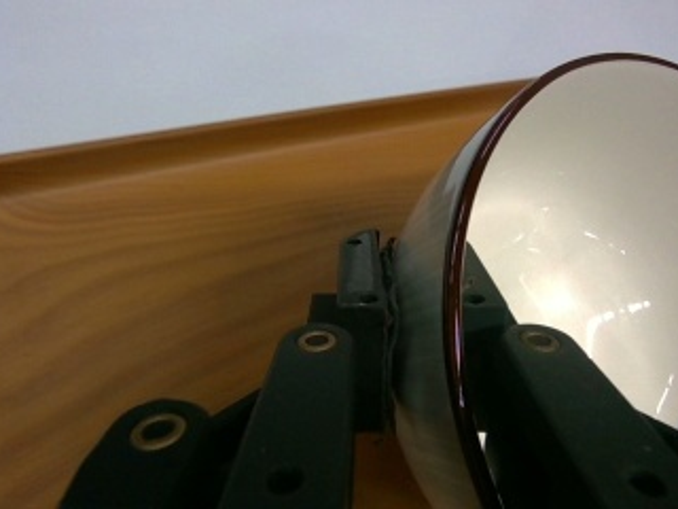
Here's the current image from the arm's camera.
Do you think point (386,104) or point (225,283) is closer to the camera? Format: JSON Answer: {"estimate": "point (225,283)"}
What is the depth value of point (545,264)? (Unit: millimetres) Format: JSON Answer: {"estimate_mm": 168}
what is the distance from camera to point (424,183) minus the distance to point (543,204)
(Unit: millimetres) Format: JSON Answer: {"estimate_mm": 28}
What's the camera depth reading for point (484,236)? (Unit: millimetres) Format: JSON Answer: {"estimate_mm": 160}
